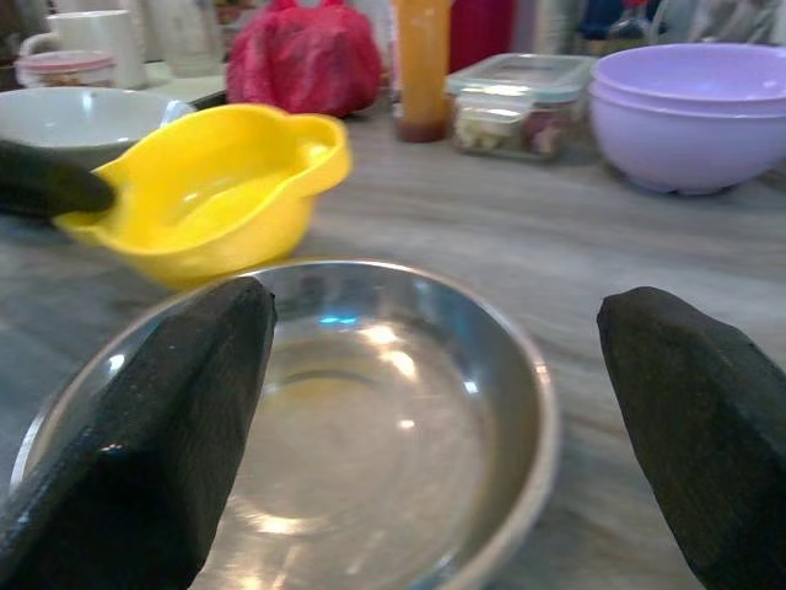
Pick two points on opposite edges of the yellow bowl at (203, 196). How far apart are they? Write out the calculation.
True size ≈ 13.3 cm
Edge pixels: (77, 237), (348, 150)
Apparent size = √((348 − 77)² + (237 − 150)²) = 285 px
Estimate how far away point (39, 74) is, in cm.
44.4
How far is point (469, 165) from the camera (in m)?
0.422
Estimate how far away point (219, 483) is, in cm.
7.1
